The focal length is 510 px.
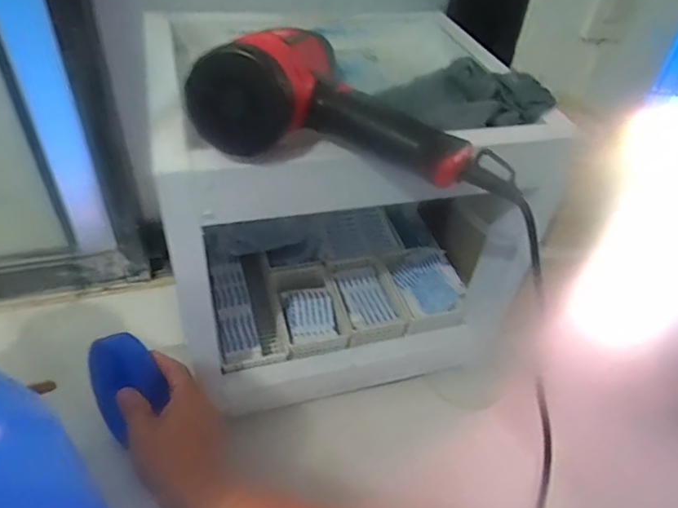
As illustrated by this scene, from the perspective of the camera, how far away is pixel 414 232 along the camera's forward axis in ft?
2.527

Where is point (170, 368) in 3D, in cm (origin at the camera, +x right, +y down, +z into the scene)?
(-16.1, 11.1, 49.5)

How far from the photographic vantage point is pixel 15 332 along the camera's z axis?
0.687 m

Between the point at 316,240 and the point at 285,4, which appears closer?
the point at 285,4

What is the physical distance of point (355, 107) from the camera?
361 millimetres

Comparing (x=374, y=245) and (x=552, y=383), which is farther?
(x=552, y=383)

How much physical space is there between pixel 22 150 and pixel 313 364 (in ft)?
1.354

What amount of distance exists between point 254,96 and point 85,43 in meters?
0.296

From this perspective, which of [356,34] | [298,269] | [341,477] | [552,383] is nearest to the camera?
[341,477]

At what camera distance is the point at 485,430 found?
61.3 centimetres

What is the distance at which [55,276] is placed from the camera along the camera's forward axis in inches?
28.16

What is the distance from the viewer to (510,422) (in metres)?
0.612

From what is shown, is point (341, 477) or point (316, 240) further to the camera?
point (316, 240)

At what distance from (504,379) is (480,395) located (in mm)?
36

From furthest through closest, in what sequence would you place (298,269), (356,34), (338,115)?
(298,269) > (356,34) > (338,115)

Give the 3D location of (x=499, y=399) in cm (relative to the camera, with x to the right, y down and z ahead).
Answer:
(19.8, 18.0, 62.4)

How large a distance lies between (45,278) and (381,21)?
1.844 feet

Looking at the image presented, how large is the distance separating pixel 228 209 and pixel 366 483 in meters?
0.355

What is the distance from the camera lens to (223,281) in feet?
2.103

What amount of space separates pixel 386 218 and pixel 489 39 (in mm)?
276

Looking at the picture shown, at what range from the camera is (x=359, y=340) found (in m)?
0.610

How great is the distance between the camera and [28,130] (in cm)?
58.0

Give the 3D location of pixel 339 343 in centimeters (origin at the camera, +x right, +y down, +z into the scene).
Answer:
(0.0, 10.6, 60.4)
